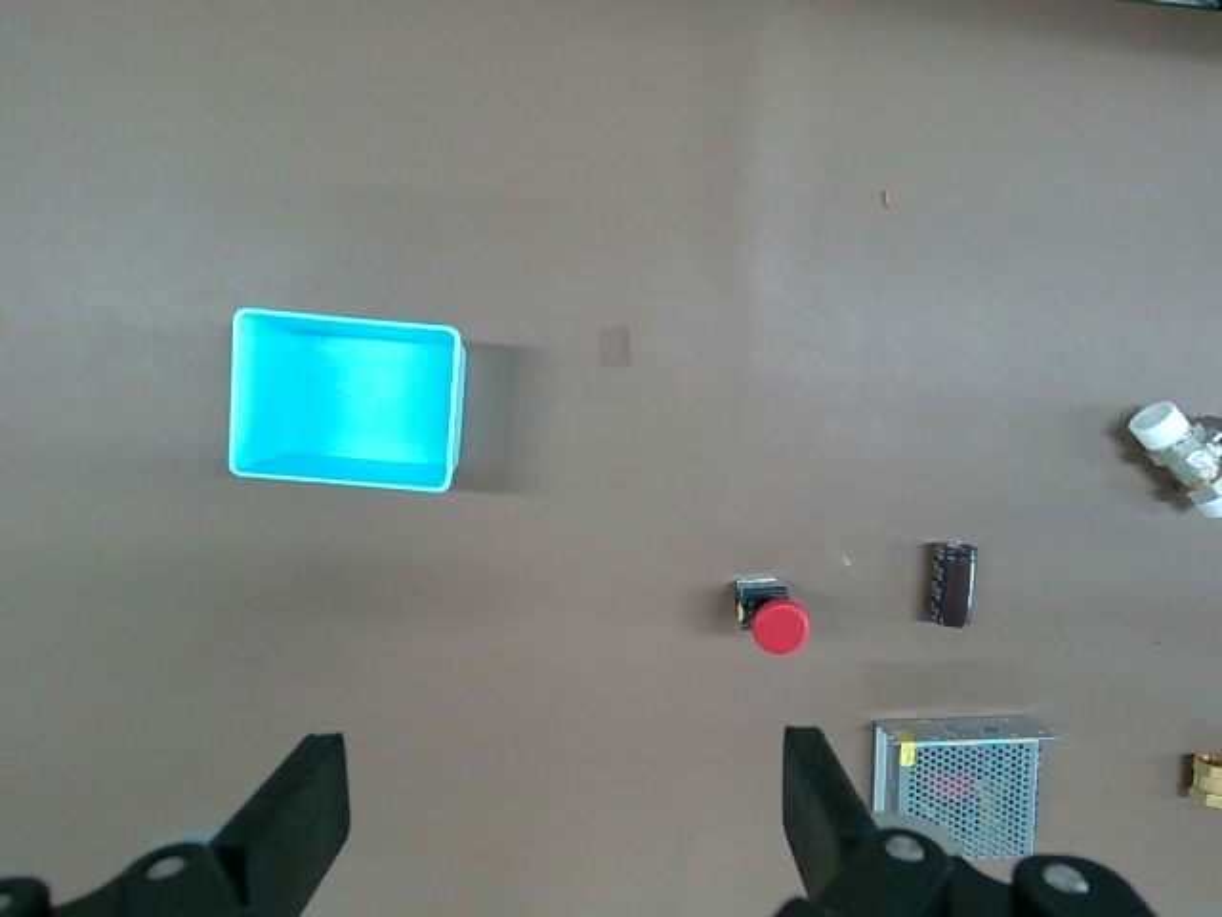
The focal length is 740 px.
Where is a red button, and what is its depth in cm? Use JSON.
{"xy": [778, 625], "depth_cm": 50.3}
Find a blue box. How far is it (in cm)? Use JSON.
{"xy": [337, 400], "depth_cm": 54.7}
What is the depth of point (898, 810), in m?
0.566
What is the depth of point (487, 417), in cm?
55.3
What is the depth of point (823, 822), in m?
0.119
